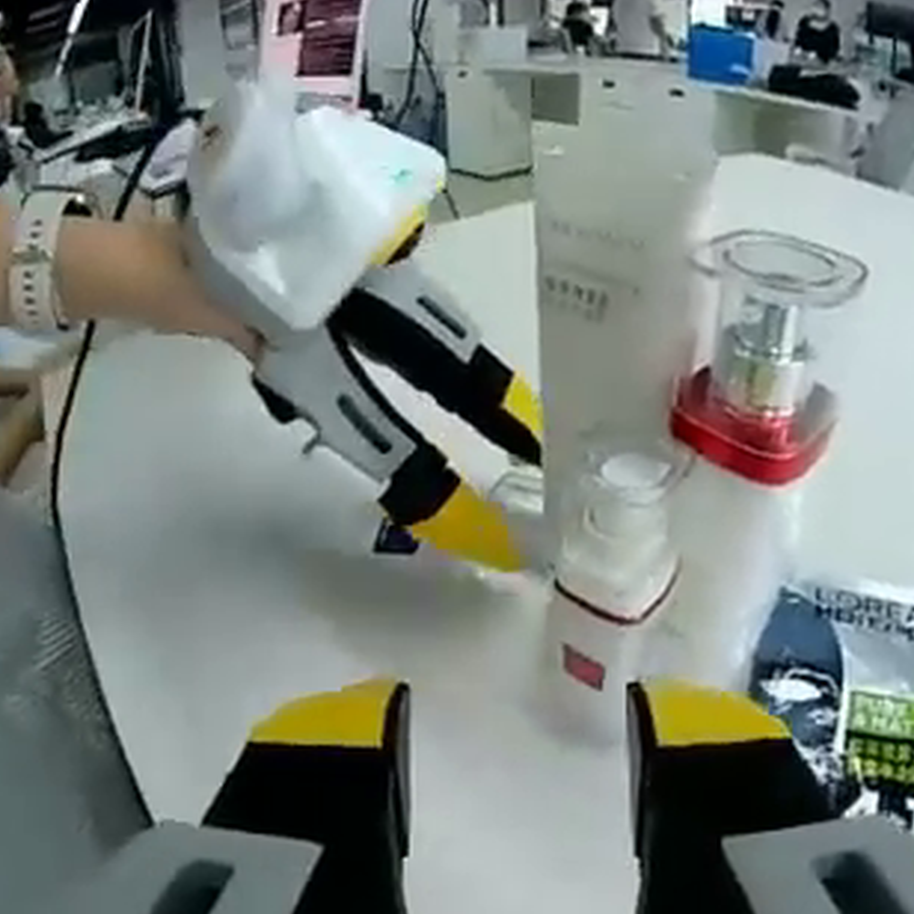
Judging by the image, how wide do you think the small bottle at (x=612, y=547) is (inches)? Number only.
1.1
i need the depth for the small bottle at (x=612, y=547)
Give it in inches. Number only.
5.8
